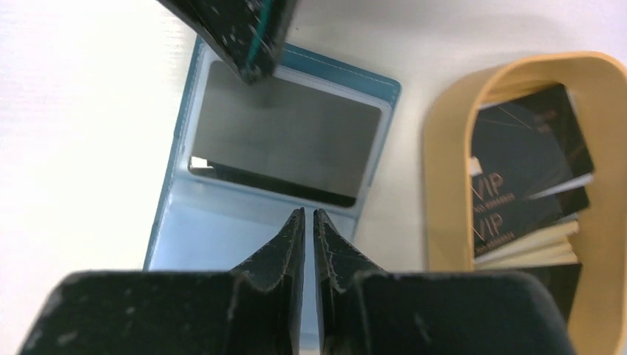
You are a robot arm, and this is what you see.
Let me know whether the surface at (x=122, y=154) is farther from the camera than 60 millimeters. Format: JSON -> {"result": true}
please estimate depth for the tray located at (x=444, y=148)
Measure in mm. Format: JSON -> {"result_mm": 156}
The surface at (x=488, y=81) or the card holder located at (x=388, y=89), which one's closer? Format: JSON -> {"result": "surface at (x=488, y=81)"}
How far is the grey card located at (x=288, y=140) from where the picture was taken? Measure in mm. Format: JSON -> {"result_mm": 160}
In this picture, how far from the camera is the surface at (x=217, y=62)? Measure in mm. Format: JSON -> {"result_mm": 150}
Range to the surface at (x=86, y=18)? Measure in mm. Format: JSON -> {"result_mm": 140}
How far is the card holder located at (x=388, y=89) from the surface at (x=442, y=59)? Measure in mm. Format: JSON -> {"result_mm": 37}
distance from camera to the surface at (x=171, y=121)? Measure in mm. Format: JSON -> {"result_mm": 154}
